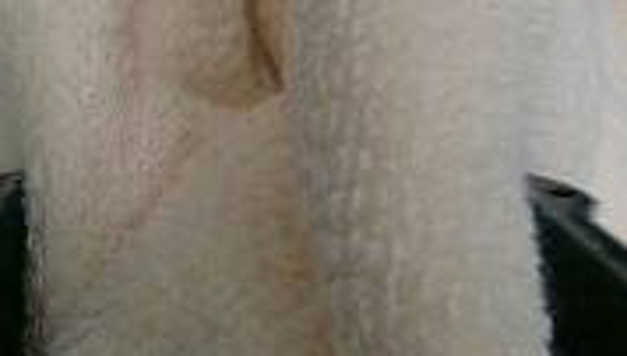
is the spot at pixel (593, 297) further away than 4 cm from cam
yes
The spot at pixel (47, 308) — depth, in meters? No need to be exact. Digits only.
0.08
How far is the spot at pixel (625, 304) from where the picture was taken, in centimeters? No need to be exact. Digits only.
8
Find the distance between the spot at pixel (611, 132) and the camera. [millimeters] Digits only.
222
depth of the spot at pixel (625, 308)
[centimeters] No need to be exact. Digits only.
8
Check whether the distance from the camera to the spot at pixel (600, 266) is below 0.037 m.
no
